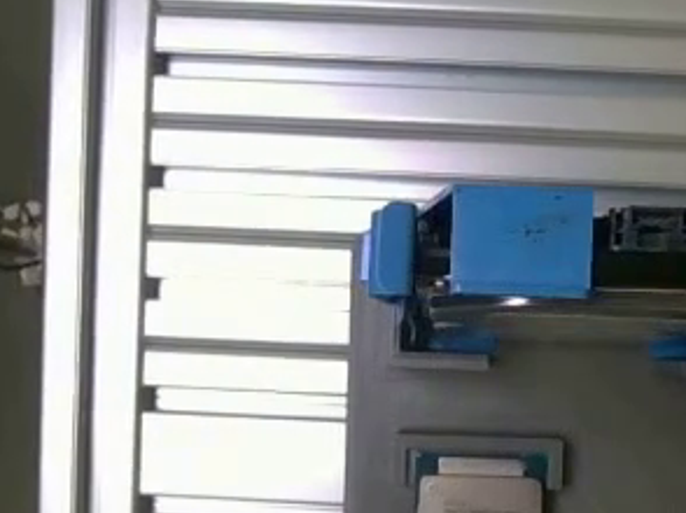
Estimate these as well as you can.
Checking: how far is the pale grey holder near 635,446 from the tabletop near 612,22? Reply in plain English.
The Euclidean distance from the pale grey holder near 635,446 to the tabletop near 612,22 measures 15.0 centimeters.
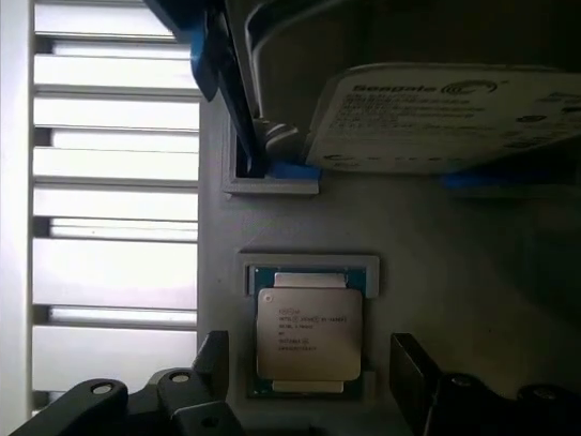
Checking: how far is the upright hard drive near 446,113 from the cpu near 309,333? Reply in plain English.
The Euclidean distance from the upright hard drive near 446,113 to the cpu near 309,333 measures 11.0 centimeters.
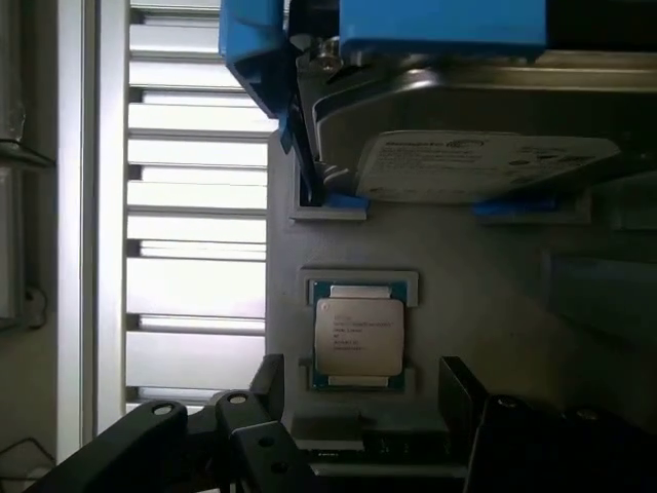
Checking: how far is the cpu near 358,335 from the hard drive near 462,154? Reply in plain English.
The Euclidean distance from the cpu near 358,335 to the hard drive near 462,154 measures 11.3 centimeters.
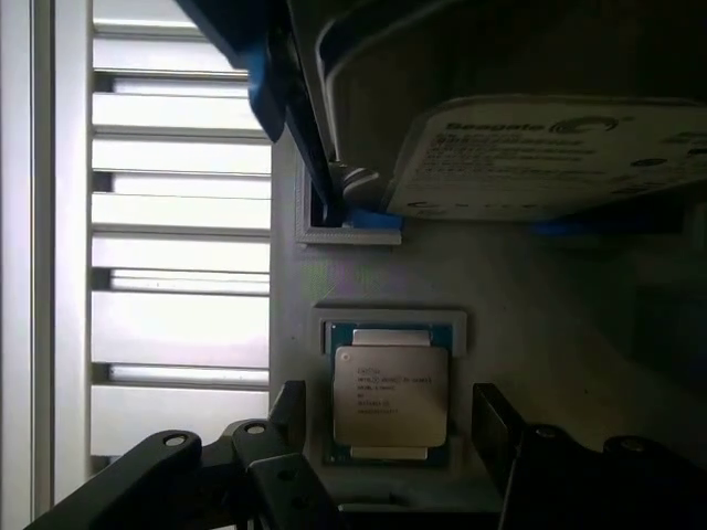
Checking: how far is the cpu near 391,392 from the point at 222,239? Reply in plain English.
The Euclidean distance from the cpu near 391,392 to the point at 222,239 measures 9.0 centimeters.
